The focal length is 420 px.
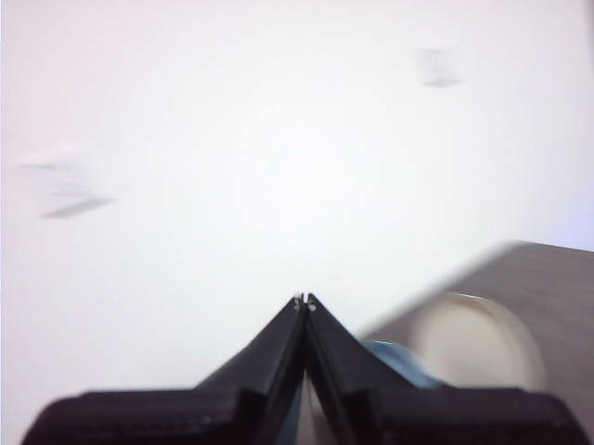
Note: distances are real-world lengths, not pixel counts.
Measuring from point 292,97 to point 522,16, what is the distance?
69.5 centimetres

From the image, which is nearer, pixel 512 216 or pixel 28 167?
pixel 28 167

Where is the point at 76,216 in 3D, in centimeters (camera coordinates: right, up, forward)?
(-36.7, 1.1, 68.5)

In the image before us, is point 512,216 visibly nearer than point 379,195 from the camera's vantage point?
No

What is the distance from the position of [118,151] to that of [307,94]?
0.376 metres

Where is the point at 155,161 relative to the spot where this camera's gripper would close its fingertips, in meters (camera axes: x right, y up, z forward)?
(-0.256, 0.133, 0.596)

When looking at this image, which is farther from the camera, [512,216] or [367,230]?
[512,216]

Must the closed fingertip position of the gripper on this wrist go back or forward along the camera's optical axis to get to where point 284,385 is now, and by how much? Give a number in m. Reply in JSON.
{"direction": "back", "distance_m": 0.042}

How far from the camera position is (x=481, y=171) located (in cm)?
109.1

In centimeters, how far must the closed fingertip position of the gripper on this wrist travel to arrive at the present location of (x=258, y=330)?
76.7

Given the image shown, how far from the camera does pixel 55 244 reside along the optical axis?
677 mm

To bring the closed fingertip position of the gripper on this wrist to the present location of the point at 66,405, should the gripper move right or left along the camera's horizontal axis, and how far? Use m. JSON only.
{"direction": "left", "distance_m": 0.031}

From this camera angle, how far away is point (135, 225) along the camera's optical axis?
0.728m

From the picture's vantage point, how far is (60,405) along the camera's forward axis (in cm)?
5.6

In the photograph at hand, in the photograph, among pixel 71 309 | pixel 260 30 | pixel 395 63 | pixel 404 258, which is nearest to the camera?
pixel 71 309

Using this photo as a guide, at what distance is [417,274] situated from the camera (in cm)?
104.2

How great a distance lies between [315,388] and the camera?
0.102 m

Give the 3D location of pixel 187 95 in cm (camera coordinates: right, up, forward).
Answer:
(-20.5, 22.5, 74.0)

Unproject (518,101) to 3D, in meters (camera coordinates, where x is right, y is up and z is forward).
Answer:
(0.566, 0.323, 1.121)

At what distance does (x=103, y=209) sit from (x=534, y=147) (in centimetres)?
109.2

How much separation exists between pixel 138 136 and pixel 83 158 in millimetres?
92

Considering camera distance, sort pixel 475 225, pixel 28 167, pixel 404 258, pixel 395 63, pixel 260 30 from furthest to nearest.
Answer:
1. pixel 475 225
2. pixel 404 258
3. pixel 395 63
4. pixel 260 30
5. pixel 28 167

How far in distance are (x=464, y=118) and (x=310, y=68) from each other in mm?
433

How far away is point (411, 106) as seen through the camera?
3.181 ft

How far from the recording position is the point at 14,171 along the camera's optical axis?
639 millimetres

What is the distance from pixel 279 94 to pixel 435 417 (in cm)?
81.9

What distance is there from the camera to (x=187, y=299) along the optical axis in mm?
789
